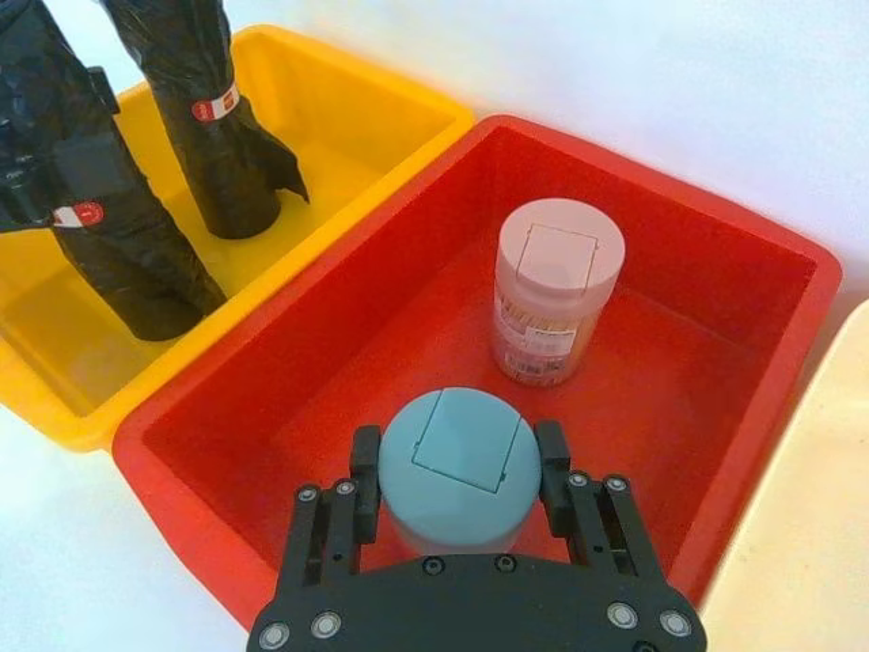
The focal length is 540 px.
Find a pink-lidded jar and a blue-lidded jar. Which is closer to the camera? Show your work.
Pink-lidded jar: pixel (557, 291), depth ≈ 19.9 cm
Blue-lidded jar: pixel (458, 455), depth ≈ 14.8 cm
Comparison: 14.8 < 19.9
Closer to the camera: blue-lidded jar
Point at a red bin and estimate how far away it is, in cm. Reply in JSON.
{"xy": [761, 272], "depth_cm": 23.7}
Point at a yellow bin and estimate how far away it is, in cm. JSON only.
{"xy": [355, 122], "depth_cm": 33.7}
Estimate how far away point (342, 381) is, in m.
0.265
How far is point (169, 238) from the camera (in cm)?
23.9
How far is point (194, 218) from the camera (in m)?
0.332
